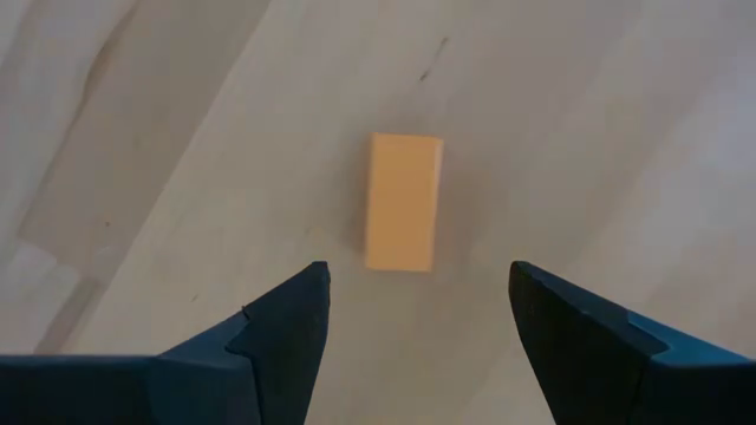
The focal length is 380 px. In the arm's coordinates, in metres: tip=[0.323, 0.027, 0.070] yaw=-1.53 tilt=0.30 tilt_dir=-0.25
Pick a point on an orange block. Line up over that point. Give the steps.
Orange block: pixel (403, 202)
Spot straight below the gripper: (390, 249)
Gap right in the image ~ 0.006 m
Gap up in the image ~ 0.022 m
Image right, in the arm's axes = (cos(yaw), sin(yaw)) = (cos(-1.53), sin(-1.53)) = (0.041, -0.999)
Image up, in the arm's axes = (-sin(yaw), cos(yaw)) = (0.999, 0.041)
Move = gap right * image right + gap up * image up = 0.006 * (0.041, -0.999) + 0.022 * (0.999, 0.041) = (0.022, -0.005) m
Goal = tip + move = (0.323, 0.027) + (0.022, -0.005) = (0.345, 0.022) m
Distance to move = sqrt(0.022**2 + (-0.005)**2) = 0.023 m
Lined up to begin with (within 0.02 m)? 0.023 >= 0.02, so no
